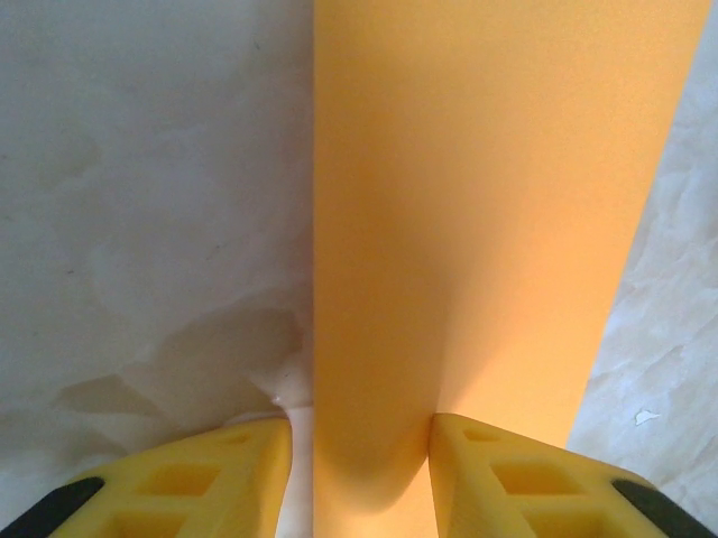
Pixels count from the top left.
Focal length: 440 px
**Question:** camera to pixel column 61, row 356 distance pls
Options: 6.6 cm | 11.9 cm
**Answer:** 6.6 cm

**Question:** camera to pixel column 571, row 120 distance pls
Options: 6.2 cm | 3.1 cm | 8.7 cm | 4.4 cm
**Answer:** 8.7 cm

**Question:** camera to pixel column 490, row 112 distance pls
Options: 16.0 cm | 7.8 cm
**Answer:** 7.8 cm

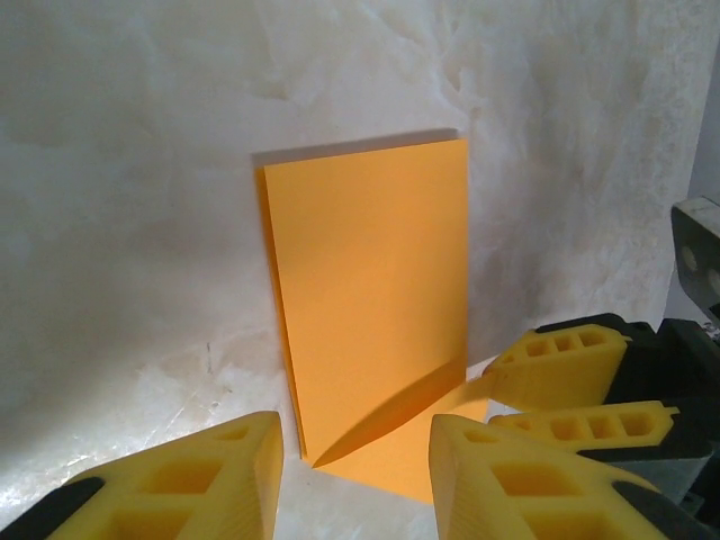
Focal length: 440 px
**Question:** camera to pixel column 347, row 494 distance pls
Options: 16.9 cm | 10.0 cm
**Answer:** 16.9 cm

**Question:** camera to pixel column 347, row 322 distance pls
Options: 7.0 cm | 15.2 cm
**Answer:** 15.2 cm

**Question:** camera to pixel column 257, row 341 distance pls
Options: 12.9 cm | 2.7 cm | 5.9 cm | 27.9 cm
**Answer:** 12.9 cm

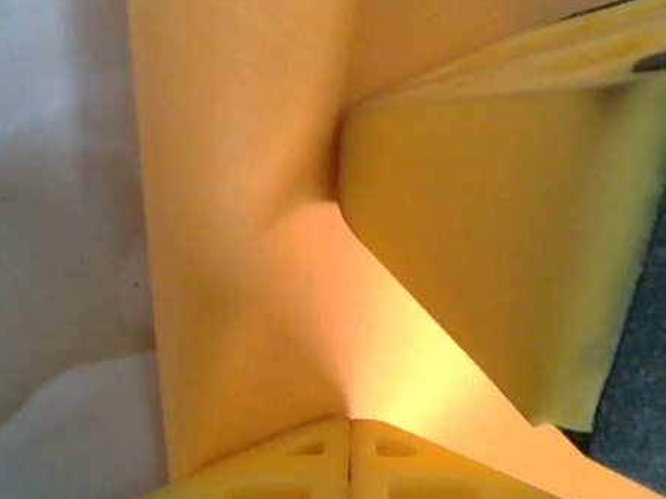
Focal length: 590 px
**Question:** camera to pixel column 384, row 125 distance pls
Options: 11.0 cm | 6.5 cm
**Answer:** 6.5 cm

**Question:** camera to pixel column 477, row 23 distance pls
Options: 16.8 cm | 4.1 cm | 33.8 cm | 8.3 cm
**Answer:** 8.3 cm

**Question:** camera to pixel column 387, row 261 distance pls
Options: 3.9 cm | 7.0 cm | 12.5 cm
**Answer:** 7.0 cm

